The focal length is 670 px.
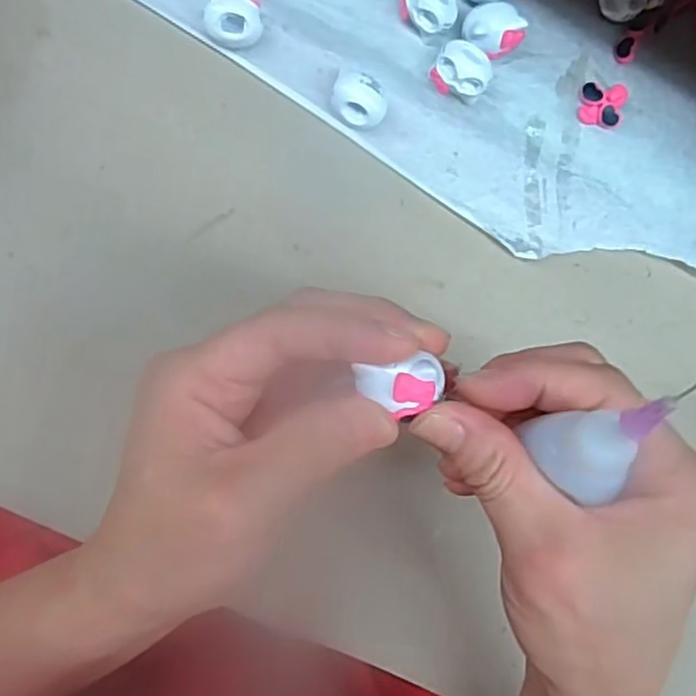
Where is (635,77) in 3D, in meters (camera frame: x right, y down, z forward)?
(0.138, -0.130, 0.316)

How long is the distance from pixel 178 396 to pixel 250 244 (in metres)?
0.120

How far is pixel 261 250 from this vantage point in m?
0.302

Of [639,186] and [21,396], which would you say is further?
[639,186]

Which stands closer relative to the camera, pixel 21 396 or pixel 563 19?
pixel 21 396

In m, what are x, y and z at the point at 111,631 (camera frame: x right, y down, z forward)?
(-0.073, 0.087, 0.213)

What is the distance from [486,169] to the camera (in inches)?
12.52

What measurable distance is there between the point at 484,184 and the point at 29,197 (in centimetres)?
20.2

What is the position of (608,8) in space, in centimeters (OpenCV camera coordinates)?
(12.1, -15.8, 30.6)

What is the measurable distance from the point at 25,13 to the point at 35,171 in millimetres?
70

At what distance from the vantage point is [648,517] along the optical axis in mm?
187

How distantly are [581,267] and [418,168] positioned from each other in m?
0.094

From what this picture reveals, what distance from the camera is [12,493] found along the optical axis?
0.278 m

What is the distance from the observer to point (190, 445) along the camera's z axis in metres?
0.199

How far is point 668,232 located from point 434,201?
0.116 m

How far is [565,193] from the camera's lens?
322mm

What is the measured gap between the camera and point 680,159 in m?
0.319

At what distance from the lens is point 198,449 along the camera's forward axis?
0.658 ft

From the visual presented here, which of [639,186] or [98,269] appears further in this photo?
[639,186]

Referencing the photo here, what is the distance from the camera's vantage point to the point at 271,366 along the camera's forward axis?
19.8cm

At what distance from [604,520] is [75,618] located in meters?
0.161
